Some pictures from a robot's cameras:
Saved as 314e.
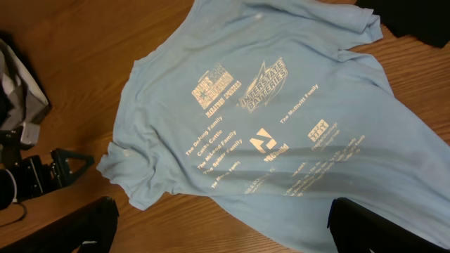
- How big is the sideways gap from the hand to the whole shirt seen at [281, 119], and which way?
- right: 11.0 centimeters
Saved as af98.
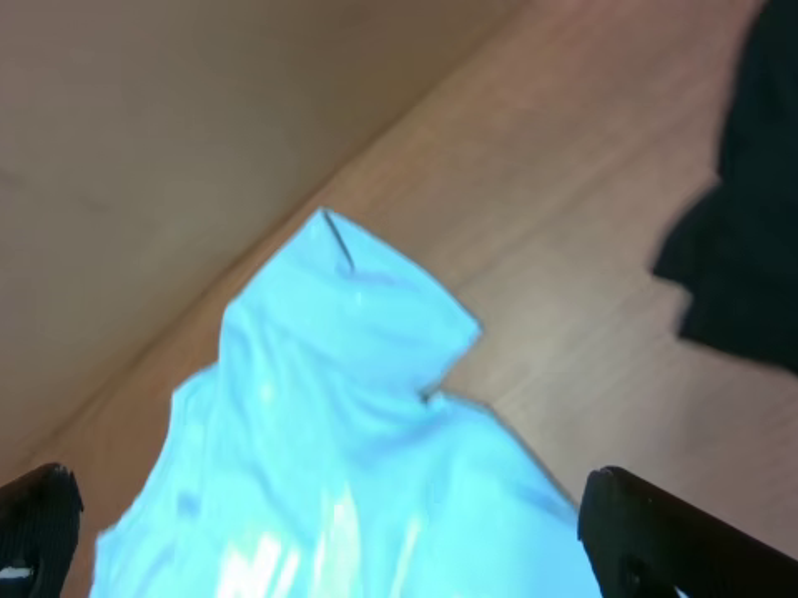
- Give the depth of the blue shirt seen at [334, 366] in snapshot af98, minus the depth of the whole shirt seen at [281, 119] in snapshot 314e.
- 7.2 centimeters
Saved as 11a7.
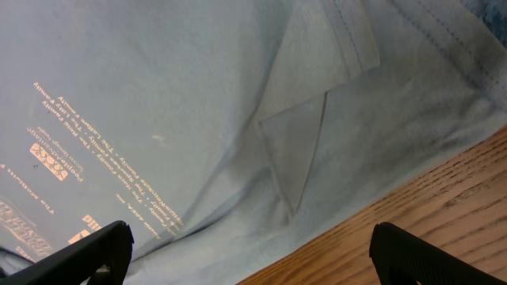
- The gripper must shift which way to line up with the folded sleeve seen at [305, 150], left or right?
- right
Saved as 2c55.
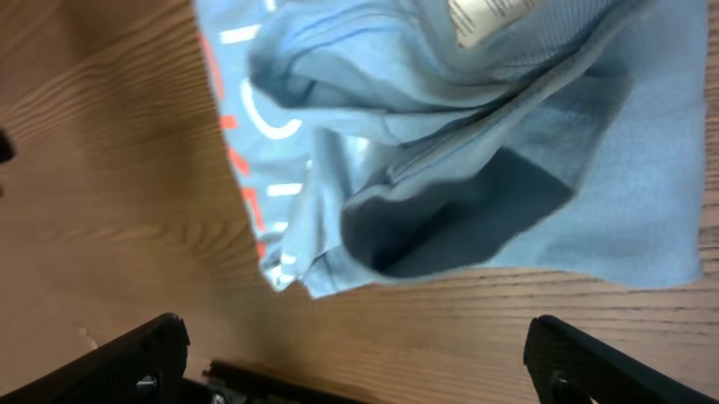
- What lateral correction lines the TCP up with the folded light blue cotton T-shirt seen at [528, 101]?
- right: 5.8 centimeters
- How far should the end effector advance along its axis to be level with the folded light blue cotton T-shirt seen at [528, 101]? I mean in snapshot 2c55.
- approximately 5.4 centimeters
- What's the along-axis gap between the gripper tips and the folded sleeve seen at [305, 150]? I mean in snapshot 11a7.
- approximately 7.0 centimeters
